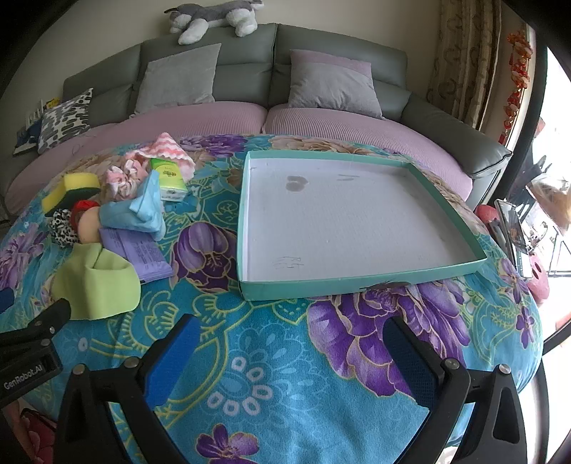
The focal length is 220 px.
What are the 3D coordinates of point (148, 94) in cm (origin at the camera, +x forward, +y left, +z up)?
(64.1, 63.5, 71.0)

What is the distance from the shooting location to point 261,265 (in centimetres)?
20.7

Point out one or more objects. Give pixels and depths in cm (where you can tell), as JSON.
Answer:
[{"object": "teal tray", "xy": [357, 288], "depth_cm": 18.4}, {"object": "green cloth", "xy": [98, 285]}, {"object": "green tissue pack", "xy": [169, 178], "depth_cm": 24.2}, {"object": "stand", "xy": [513, 236]}]

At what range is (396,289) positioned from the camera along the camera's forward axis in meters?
0.20

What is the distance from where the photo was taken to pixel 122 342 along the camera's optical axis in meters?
0.13

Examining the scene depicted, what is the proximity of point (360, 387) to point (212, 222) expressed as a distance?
0.733 feet

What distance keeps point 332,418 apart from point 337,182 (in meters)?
0.30

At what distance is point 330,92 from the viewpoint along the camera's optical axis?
2.323 ft

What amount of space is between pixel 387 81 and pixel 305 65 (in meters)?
0.54

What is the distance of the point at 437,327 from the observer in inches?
6.68

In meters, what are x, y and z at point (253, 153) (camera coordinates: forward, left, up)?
(0.307, 0.055, 0.149)

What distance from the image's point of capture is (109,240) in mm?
170

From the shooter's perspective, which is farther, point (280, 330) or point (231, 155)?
point (231, 155)

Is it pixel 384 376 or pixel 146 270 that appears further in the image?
pixel 146 270

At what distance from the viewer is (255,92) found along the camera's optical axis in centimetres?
84.6

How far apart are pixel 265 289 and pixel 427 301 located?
0.17 meters

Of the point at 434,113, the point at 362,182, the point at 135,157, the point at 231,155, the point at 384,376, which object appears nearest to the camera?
the point at 384,376

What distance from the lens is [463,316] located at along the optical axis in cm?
17.8
